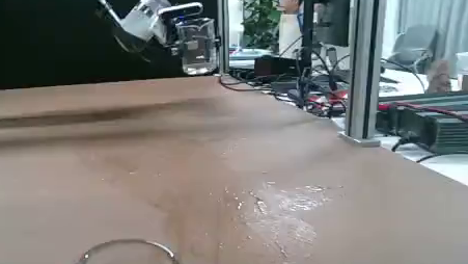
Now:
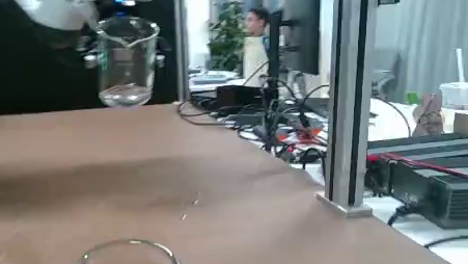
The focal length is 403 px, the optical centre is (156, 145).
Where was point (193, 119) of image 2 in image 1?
[233, 86]
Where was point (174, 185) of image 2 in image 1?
[225, 129]
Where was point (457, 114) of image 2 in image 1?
[465, 76]
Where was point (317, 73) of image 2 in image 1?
[346, 45]
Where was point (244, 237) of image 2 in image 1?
[281, 157]
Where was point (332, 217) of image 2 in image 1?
[349, 147]
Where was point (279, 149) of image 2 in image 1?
[310, 107]
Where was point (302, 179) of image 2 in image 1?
[328, 125]
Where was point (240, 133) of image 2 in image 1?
[276, 96]
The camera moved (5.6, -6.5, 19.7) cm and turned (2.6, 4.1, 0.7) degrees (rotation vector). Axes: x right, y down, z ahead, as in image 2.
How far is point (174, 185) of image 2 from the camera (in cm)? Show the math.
Same point in image 1: (225, 129)
Lens distortion: small
Corrected for the turn = (225, 129) rotated by (-2.6, -4.1, -0.7) degrees = (195, 147)
Disparity in y = 147 - 185 = -38 px
Pixels from centre = 147 - 145 = 2 px
Depth = (focal length × move down - pixels from centre × move ahead) / disparity = (403 × (-6.5) - 2 × 19.7) / (-38) = (-2619.5 - 39.4) / (-38) = -2658.9 / (-38) = 70.0 cm
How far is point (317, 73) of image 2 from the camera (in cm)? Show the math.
Same point in image 1: (346, 45)
Lens distortion: small
Corrected for the turn = (346, 45) rotated by (-2.6, -4.1, -0.7) degrees = (309, 65)
Disparity in x = 309 - 317 = -8 px, too small to triangulate
Depth ≈ 119.5 cm
